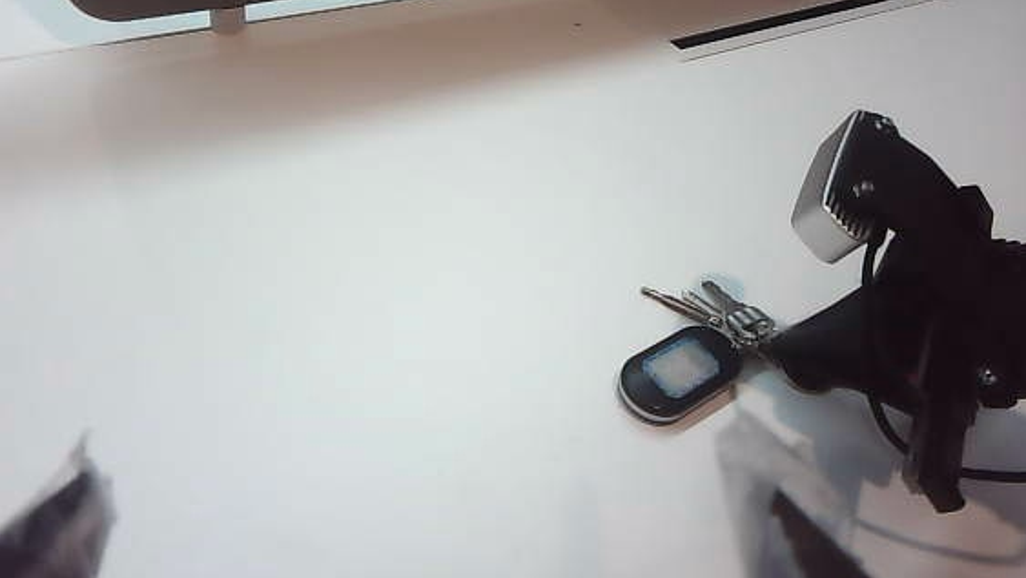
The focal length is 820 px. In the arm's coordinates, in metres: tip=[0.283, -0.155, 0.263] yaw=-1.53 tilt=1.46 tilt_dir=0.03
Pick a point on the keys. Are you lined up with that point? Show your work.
Keys: at (700, 343)
Spot straight below the gripper: below the image
Error right in the image ≈ 0.132 m
Error up in the image ≈ 0.239 m
Image right, in the arm's axes = (cos(yaw), sin(yaw)) = (cos(-1.53), sin(-1.53)) = (0.041, -0.999)
Image up, in the arm's axes = (-sin(yaw), cos(yaw)) = (0.999, 0.041)
Move = error right × image right + error up × image up = 0.132 × (0.041, -0.999) + 0.239 × (0.999, 0.041) = (0.244, -0.122) m
Target = tip + move = (0.283, -0.155) + (0.244, -0.122) = (0.527, -0.277) m
Length of the move = √(0.244² + (-0.122)²) = 0.273 m
Lined up (within 0.02 m)? 0.273 ≥ 0.02, so no
